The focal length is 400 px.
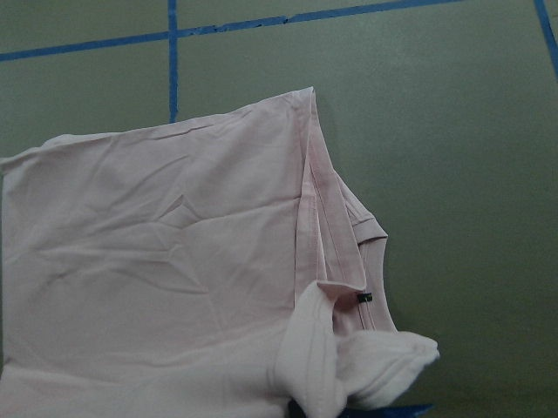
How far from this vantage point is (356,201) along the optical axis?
383 millimetres

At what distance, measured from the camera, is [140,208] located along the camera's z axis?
39.8 cm

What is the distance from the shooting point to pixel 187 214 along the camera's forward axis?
392 millimetres

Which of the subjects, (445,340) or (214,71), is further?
(214,71)

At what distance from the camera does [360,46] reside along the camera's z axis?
16.76 inches

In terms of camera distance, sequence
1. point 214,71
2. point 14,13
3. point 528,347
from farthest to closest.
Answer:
1. point 14,13
2. point 214,71
3. point 528,347

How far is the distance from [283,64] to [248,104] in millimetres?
58

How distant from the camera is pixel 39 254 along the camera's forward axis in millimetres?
392

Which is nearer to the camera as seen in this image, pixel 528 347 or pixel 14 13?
pixel 528 347

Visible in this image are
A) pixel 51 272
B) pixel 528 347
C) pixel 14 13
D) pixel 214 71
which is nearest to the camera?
pixel 528 347

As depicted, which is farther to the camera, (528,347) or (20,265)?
(20,265)

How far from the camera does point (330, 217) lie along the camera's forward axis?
0.38m

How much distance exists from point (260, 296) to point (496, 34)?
0.36 m

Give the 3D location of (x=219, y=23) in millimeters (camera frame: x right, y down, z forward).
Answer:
(-68, -205, 447)

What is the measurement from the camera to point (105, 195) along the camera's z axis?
40.4 cm

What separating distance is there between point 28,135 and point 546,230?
0.52m

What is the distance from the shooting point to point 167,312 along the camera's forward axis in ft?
1.21

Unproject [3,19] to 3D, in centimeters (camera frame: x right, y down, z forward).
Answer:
(-32.7, -22.3, 47.4)

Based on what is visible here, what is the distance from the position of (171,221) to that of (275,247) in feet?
0.34

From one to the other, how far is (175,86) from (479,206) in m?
0.33

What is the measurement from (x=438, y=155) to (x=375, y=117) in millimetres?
72

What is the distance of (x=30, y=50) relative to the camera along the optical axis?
0.46 metres

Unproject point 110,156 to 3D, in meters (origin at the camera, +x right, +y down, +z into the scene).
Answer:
(-0.175, -0.053, 0.415)
